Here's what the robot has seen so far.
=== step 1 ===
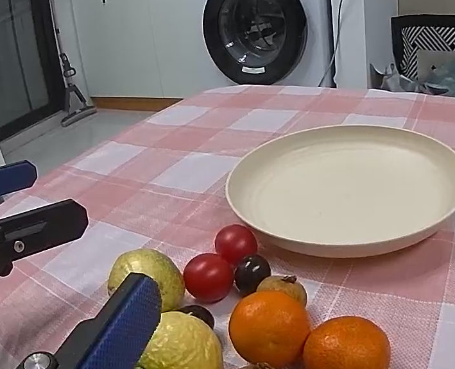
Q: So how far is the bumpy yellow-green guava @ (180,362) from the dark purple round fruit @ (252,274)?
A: Approximately 9.2 centimetres
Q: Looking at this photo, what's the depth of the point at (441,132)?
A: Approximately 41.8 centimetres
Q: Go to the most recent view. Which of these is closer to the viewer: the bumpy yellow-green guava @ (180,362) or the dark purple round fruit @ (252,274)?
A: The bumpy yellow-green guava
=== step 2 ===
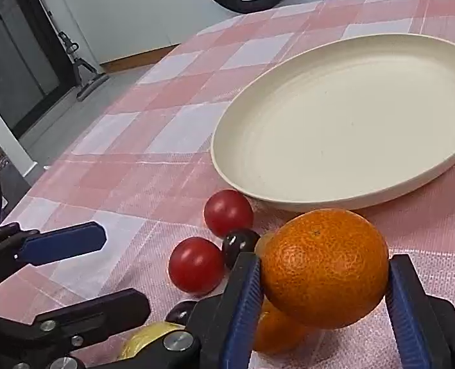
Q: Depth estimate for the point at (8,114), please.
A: Approximately 233.5 centimetres
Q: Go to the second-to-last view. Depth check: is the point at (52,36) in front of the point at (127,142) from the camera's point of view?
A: No
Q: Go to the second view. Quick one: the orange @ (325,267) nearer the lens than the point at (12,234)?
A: Yes
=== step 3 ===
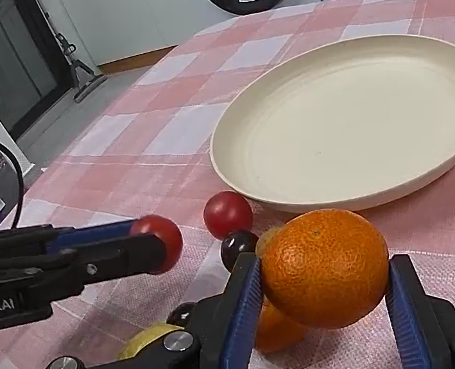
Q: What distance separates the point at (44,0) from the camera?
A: Approximately 225.9 centimetres
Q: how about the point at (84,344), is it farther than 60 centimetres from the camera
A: No
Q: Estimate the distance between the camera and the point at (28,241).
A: Approximately 19.7 centimetres
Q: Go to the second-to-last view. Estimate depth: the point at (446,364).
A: Approximately 6.5 centimetres
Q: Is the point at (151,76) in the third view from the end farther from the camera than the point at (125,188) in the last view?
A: Yes
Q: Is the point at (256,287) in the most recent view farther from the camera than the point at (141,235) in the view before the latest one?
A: No
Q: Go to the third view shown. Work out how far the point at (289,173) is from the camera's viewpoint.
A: Approximately 26.9 centimetres
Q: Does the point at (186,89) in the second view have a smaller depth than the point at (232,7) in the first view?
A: Yes
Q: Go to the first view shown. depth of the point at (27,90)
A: Approximately 244.6 centimetres
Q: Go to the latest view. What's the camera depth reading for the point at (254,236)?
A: Approximately 22.1 centimetres
